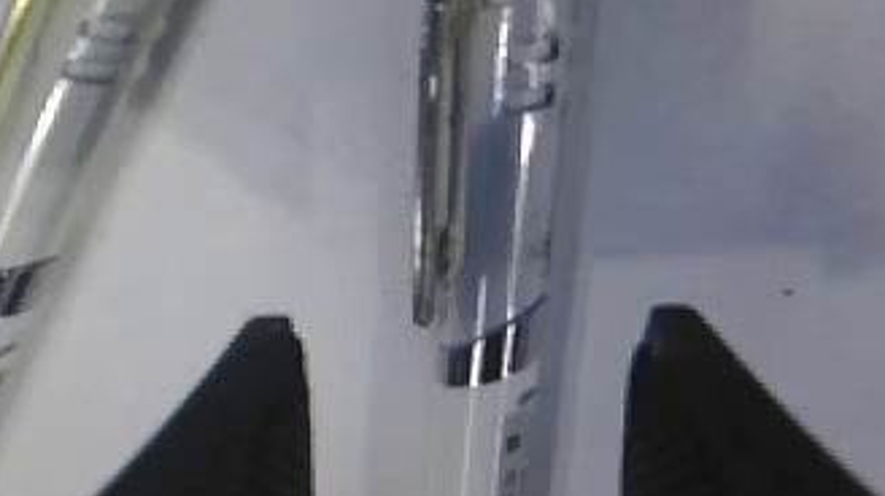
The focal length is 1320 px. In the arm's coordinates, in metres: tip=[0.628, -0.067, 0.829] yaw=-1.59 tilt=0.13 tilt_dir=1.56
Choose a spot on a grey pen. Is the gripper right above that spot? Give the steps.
Grey pen: pixel (497, 367)
Spot straight below the gripper: (476, 235)
Gap right in the picture ≈ 0.002 m
Gap up in the picture ≈ -0.015 m
Picture right, in the arm's axes = (cos(yaw), sin(yaw)) = (cos(-1.59), sin(-1.59)) = (-0.019, -1.000)
Picture up, in the arm's axes = (-sin(yaw), cos(yaw)) = (1.000, -0.019)
Move = gap right × picture right + gap up × picture up = 0.002 × (-0.019, -1.000) + (-0.015) × (1.000, -0.019) = (-0.015, -0.002) m
Target = tip + move = (0.628, -0.067) + (-0.015, -0.002) = (0.613, -0.069) m
Distance to move = √((-0.015)² + (-0.002)²) = 0.015 m
Lined up (within 0.02 m)? 0.015 < 0.02, so yes
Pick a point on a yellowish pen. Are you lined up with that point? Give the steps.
Yellowish pen: pixel (9, 257)
Spot straight below the gripper: (476, 235)
Gap right in the picture ≈ -0.051 m
Gap up in the picture ≈ -0.005 m
Picture right, in the arm's axes = (cos(yaw), sin(yaw)) = (cos(-1.59), sin(-1.59)) = (-0.019, -1.000)
Picture up, in the arm's axes = (-sin(yaw), cos(yaw)) = (1.000, -0.019)
Move = gap right × picture right + gap up × picture up = -0.051 × (-0.019, -1.000) + (-0.005) × (1.000, -0.019) = (-0.004, 0.051) m
Target = tip + move = (0.628, -0.067) + (-0.004, 0.051) = (0.624, -0.016) m
Distance to move = √((-0.004)² + 0.051²) = 0.051 m
Lined up (within 0.02 m)? 0.051 ≥ 0.02, so no
